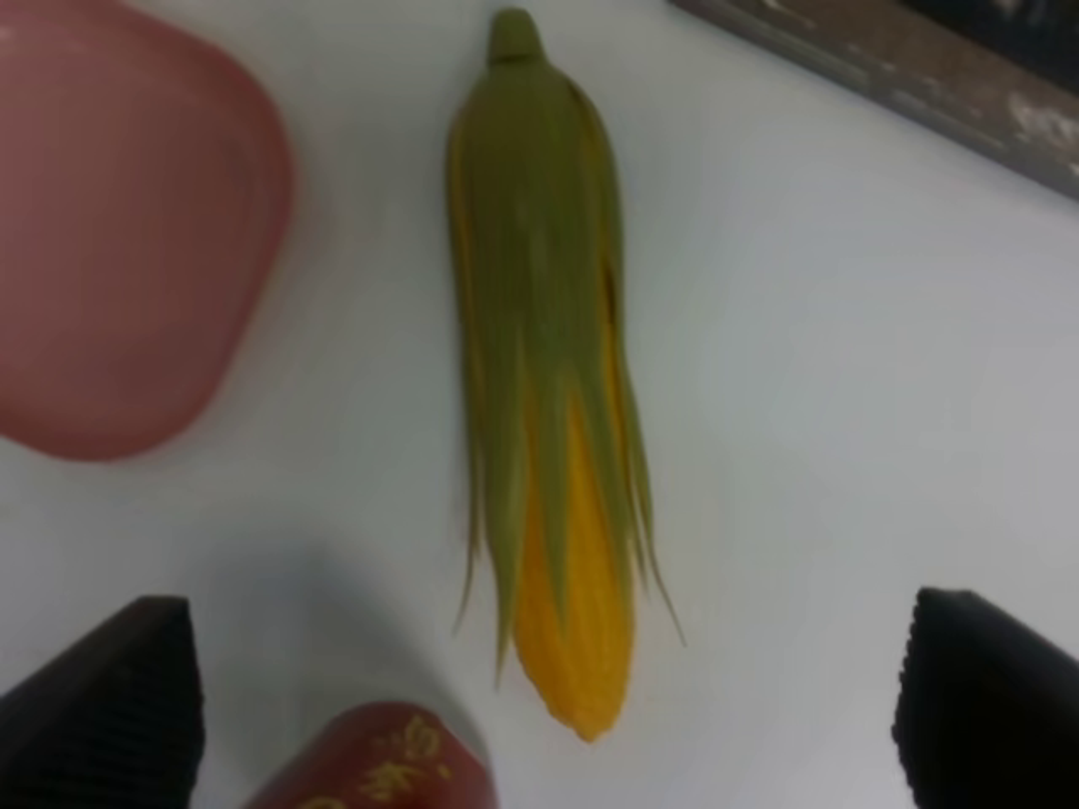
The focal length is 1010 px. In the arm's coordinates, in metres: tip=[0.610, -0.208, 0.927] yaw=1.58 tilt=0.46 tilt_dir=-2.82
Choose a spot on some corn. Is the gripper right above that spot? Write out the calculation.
Corn: at (543, 440)
Going straight down, the gripper lands at: (644, 541)
Gap right in the image ≈ -0.025 m
Gap up in the image ≈ 0.029 m
Image right, in the arm's axes = (cos(yaw), sin(yaw)) = (cos(1.58), sin(1.58)) = (-0.009, 1.000)
Image up, in the arm's axes = (-sin(yaw), cos(yaw)) = (-1.000, -0.009)
Move = gap right × image right + gap up × image up = -0.025 × (-0.009, 1.000) + 0.029 × (-1.000, -0.009) = (-0.029, -0.025) m
Target = tip + move = (0.610, -0.208) + (-0.029, -0.025) = (0.581, -0.233) m
Length of the move = √((-0.029)² + (-0.025)²) = 0.038 m
Lined up (within 0.02 m)? 0.038 ≥ 0.02, so no
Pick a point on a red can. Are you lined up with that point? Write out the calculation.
Red can: at (380, 767)
Going straight down, the gripper lands at: (644, 541)
Gap right in the image ≈ -0.070 m
Gap up in the image ≈ -0.056 m
Image right, in the arm's axes = (cos(yaw), sin(yaw)) = (cos(1.58), sin(1.58)) = (-0.009, 1.000)
Image up, in the arm's axes = (-sin(yaw), cos(yaw)) = (-1.000, -0.009)
Move = gap right × image right + gap up × image up = -0.070 × (-0.009, 1.000) + (-0.056) × (-1.000, -0.009) = (0.057, -0.069) m
Target = tip + move = (0.610, -0.208) + (0.057, -0.069) = (0.667, -0.277) m
Length of the move = √(0.057² + (-0.069)²) = 0.089 m
Lined up (within 0.02 m)? 0.089 ≥ 0.02, so no
